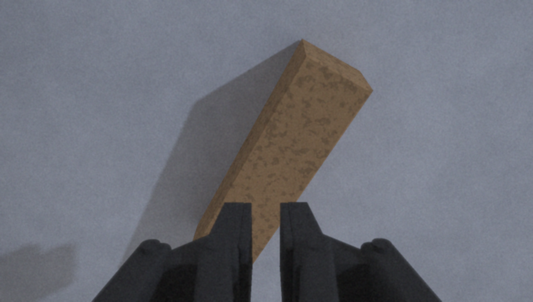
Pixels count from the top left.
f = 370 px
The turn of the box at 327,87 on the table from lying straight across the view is 62 deg.
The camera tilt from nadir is 27 deg.
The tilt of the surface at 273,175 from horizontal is 0 deg.
